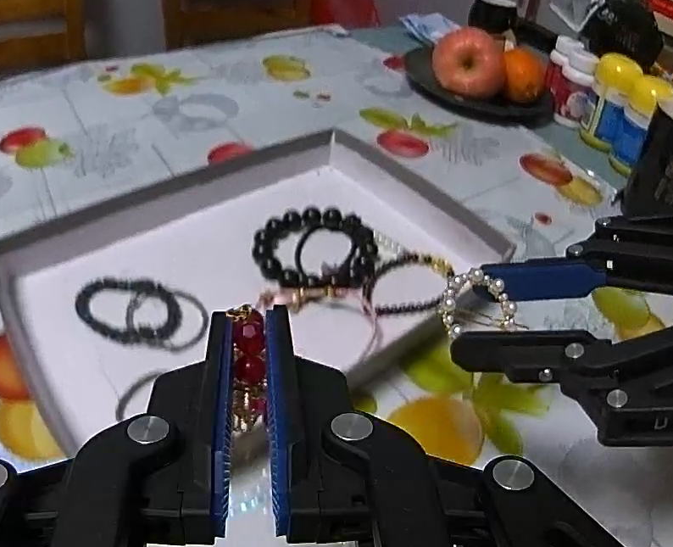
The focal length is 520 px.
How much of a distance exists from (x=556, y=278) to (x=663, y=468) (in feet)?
0.55

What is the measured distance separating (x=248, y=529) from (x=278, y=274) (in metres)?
0.17

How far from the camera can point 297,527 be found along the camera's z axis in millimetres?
75

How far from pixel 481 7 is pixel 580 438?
746 millimetres

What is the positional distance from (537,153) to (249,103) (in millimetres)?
325

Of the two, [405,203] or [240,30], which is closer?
[405,203]

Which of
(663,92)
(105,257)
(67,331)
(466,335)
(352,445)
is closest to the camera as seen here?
(352,445)

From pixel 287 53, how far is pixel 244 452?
57.9 centimetres

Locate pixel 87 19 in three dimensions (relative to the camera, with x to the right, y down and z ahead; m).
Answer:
(-0.646, -0.665, 1.143)

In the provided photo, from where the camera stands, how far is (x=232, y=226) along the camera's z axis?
377 millimetres

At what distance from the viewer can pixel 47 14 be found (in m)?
0.95

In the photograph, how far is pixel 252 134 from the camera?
1.607ft

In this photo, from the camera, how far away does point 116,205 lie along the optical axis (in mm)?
330

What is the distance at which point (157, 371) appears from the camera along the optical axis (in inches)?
10.78

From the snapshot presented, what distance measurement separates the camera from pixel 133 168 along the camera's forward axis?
1.383ft

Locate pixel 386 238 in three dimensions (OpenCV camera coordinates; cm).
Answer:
(3.7, -2.5, 38.7)

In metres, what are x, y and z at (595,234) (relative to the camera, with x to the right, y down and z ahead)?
(0.127, -0.015, 0.233)

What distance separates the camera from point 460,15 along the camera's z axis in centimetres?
118.0

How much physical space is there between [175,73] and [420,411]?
0.50 m

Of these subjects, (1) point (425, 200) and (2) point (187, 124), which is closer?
(1) point (425, 200)

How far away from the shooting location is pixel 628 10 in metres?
0.58

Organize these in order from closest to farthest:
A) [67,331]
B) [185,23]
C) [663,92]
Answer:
[67,331] < [663,92] < [185,23]

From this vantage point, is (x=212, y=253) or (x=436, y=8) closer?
(x=212, y=253)
